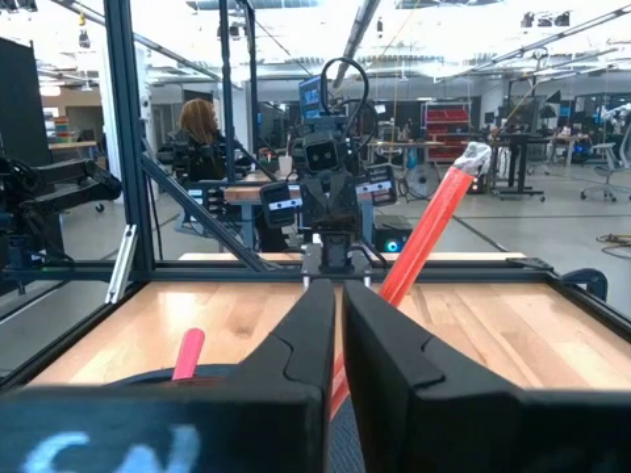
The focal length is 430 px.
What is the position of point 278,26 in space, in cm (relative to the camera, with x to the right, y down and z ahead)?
(-37.3, -206.1, 414.5)

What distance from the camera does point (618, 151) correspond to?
461.2 centimetres

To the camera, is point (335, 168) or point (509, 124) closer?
point (335, 168)

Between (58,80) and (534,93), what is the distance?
4.868m

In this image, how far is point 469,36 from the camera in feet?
14.328

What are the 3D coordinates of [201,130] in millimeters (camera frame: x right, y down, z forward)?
(-745, -690, 2739)

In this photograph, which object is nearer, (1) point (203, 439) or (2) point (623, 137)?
(1) point (203, 439)

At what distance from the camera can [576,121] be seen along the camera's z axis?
4.678 metres

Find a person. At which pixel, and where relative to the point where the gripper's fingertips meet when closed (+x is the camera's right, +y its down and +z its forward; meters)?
[199, 132], offset (-0.767, -0.699, 2.627)

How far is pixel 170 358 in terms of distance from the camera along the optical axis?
549 mm

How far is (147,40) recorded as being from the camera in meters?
3.974

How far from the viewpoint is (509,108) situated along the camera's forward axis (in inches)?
180.67

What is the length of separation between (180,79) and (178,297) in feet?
13.073

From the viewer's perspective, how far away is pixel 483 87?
454.4 cm

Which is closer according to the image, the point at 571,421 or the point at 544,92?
the point at 571,421

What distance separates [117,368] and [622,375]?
0.593 meters

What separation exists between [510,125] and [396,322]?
5.144 meters

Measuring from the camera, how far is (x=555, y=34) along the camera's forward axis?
14.481 feet
